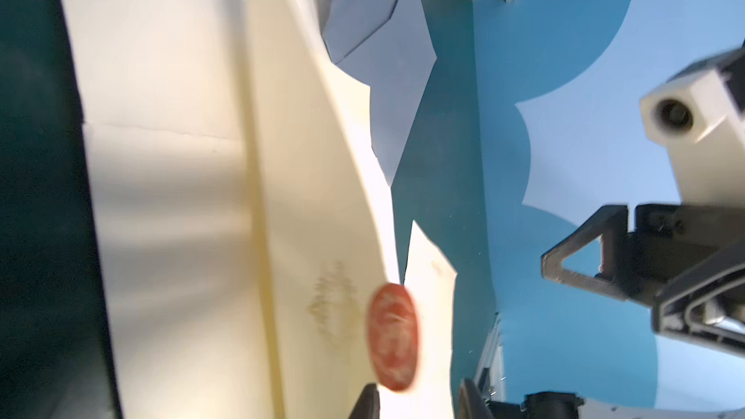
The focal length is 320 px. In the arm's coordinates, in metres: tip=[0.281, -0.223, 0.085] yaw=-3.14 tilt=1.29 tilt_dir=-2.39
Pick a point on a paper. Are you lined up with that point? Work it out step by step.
Paper: pixel (376, 30)
Where the gripper would land if it went straight down: (242, 365)
Gap right in the picture ≈ 0.080 m
Gap up in the picture ≈ 0.204 m
Picture right, in the arm's axes = (cos(yaw), sin(yaw)) = (cos(-3.14), sin(-3.14)) = (-1.000, -0.002)
Picture up, in the arm's axes = (-sin(yaw), cos(yaw)) = (0.002, -1.000)
Move = gap right * picture right + gap up * picture up = 0.080 * (-1.000, -0.002) + 0.204 * (0.002, -1.000) = (-0.080, -0.204) m
Goal = tip + move = (0.281, -0.223) + (-0.080, -0.204) = (0.201, -0.427) m
Distance to move = sqrt((-0.080)^2 + (-0.204)^2) = 0.219 m
Lined up (within 0.02 m)? 0.219 >= 0.02, so no
